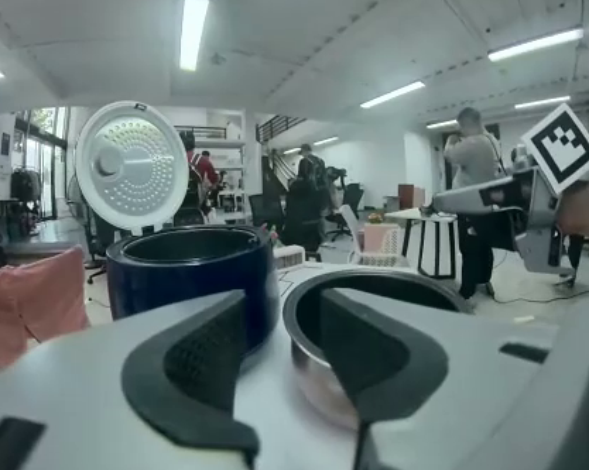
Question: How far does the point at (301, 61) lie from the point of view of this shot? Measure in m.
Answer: about 2.36m

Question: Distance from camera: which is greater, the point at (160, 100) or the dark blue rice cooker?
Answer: the point at (160, 100)

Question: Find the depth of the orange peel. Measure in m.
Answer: not in this picture

